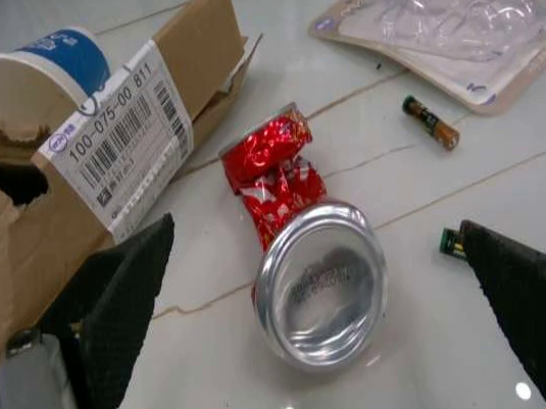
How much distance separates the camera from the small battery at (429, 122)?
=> 207 millimetres.
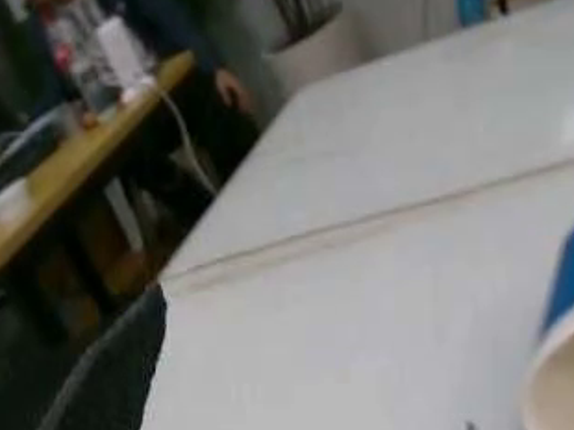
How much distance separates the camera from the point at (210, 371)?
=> 552 millimetres.
